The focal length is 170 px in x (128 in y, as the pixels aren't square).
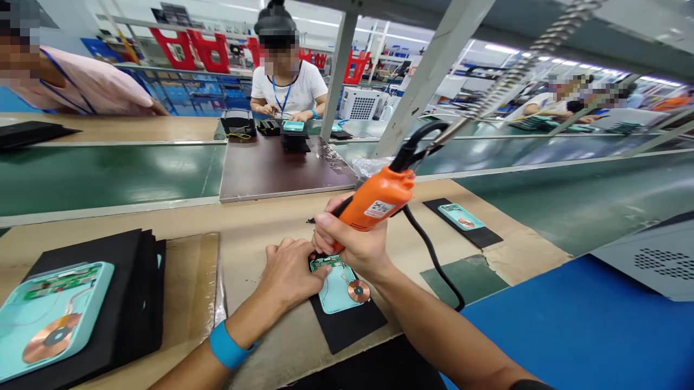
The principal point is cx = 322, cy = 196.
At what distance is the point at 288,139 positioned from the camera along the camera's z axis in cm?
65.7

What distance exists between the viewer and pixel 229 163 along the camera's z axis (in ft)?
5.026

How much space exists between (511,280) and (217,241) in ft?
2.063

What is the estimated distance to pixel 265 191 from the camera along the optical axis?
6.669 feet

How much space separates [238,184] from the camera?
5.397ft

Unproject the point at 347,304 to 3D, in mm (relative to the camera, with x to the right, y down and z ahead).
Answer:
(40, 225, 269)

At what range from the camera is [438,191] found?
23.12 inches

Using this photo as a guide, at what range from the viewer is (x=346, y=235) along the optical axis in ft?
0.554

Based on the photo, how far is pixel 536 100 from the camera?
2194mm

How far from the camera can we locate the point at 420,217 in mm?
479

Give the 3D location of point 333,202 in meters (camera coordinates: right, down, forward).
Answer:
(0.013, 0.007, 0.194)

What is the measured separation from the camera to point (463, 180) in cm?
67.5

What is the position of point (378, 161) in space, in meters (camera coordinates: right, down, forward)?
(0.154, -0.130, 0.460)
